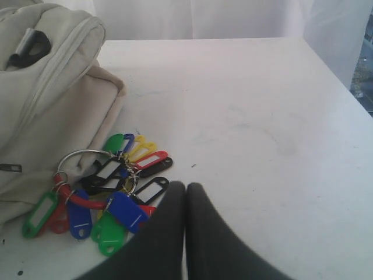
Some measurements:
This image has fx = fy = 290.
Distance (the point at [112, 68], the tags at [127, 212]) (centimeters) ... 36.7
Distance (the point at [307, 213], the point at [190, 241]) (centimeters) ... 24.9
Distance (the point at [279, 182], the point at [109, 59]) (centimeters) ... 43.9
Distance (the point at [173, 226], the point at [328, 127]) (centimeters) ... 38.7
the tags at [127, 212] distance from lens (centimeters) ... 28.1
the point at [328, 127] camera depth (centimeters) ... 40.9
